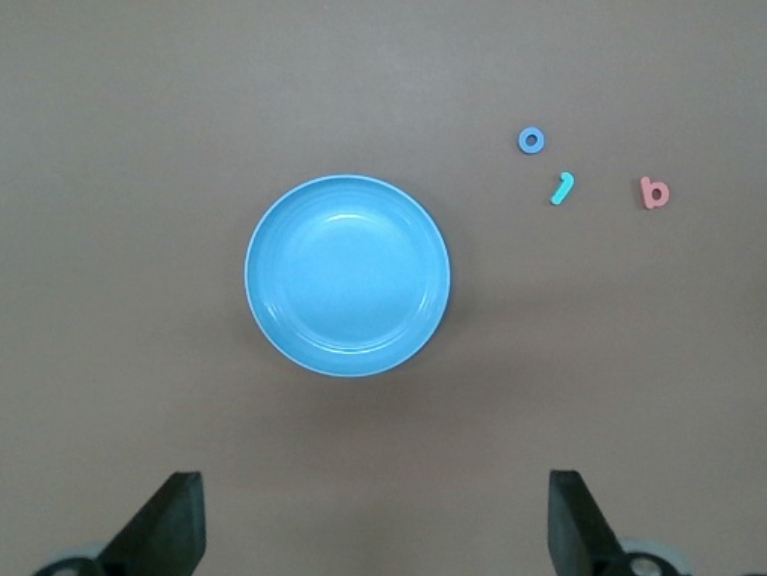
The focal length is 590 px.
Prompt: Tell me the width of the blue plate in the real world.
A: 19.7 cm
B: 30.4 cm
C: 46.7 cm
Response: A

Prompt: I want to know how far the blue plate is from the camera.
A: 91.3 cm
B: 58.2 cm
Response: B

